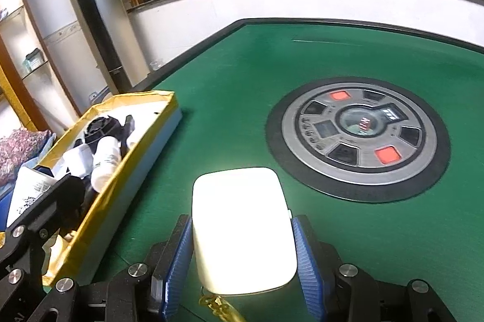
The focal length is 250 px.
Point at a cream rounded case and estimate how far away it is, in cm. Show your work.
Position in the image: (242, 229)
Endpoints: (193, 237), (291, 225)
Apparent size = sqrt((291 - 193)^2 + (237 - 225)^2) = 99 px
Physical size ≈ 4.4 cm
Depth = focal length * physical size / apparent size = 250 * 4.4 / 99 = 11.1 cm
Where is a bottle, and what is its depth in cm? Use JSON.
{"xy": [26, 192], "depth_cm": 9.3}
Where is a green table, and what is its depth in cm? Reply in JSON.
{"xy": [403, 250], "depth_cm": 15.8}
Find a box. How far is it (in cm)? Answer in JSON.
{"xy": [139, 142], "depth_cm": 26.0}
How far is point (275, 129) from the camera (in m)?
0.296
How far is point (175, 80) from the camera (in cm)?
47.9
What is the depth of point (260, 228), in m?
0.107
